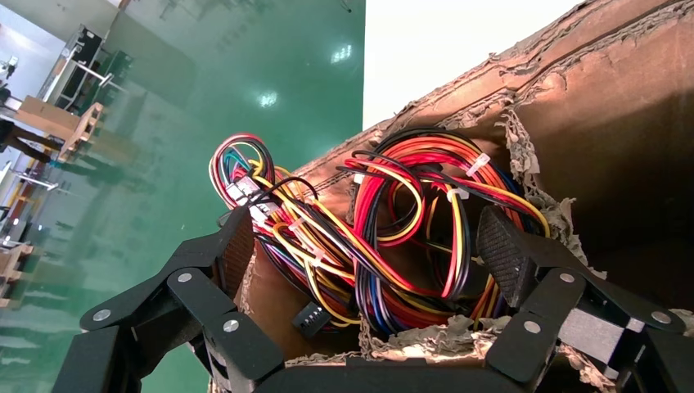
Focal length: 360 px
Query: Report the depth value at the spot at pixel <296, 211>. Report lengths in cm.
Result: 16.0 centimetres
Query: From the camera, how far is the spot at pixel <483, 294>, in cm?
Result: 15.4 centimetres
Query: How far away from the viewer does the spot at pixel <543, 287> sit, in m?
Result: 0.099 metres
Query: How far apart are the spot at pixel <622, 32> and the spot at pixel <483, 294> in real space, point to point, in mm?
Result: 114 millimetres
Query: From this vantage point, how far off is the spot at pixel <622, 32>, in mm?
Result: 131 millimetres
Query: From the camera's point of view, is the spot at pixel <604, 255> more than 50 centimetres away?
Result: No
